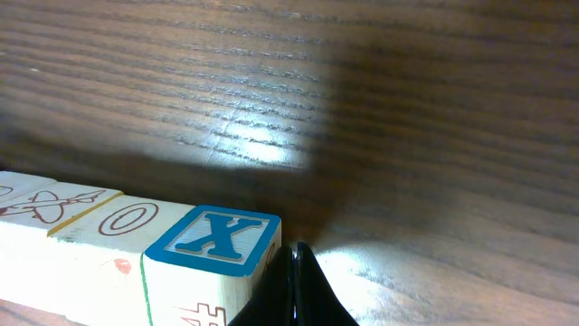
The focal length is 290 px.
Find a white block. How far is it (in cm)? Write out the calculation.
Location: (37, 213)
Opposite edges: (35, 307), (64, 182)
Size in the image = sqrt((64 - 35)**2 + (307 - 182)**2) = 128 px
Actual size ~ 4.3 cm
Distance = focal length * actual size / size in the image = 290 * 4.3 / 128 = 9.7 cm
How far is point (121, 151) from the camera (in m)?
0.105
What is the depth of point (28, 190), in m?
0.108
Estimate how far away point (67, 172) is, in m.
0.114
